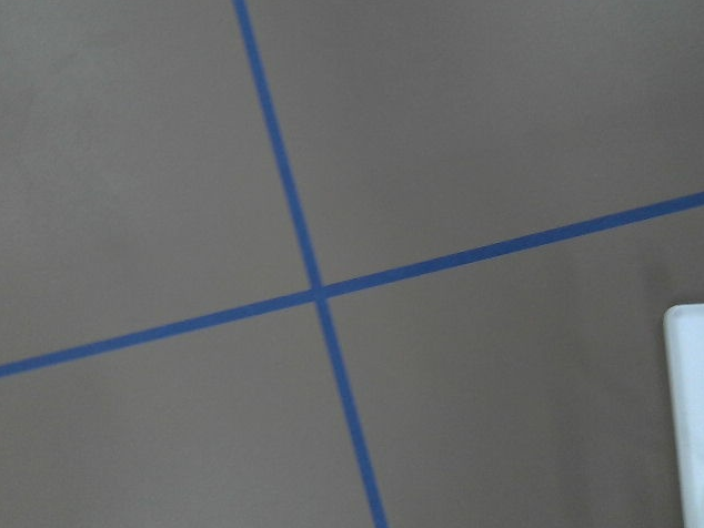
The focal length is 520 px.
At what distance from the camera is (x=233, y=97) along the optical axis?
16.28 inches

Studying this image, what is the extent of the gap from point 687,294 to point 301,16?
36.3cm

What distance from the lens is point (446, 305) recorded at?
0.39 metres

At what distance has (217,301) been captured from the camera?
1.335 ft

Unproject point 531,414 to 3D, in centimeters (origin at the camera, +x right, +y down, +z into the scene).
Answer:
(13.3, 11.2, 38.4)

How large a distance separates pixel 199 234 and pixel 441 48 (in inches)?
9.42

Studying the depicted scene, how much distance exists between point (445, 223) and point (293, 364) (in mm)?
160

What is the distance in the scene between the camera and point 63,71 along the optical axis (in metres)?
0.43

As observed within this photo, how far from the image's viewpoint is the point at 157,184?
0.41m

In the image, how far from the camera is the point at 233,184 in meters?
0.41

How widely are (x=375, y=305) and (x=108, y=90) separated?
280mm

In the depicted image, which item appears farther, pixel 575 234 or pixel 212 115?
pixel 212 115

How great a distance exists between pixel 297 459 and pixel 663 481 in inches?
10.63

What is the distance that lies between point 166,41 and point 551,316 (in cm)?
37.4

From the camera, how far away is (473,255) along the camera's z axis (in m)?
0.39

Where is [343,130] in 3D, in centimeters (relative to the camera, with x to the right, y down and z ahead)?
(-0.7, -10.5, 40.5)

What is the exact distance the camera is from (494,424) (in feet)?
1.26

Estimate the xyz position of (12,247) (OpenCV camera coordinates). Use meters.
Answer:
(-0.279, -0.013, 0.423)

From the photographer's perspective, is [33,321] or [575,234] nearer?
[575,234]

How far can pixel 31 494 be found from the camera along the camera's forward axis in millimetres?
412

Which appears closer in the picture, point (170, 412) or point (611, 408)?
point (611, 408)
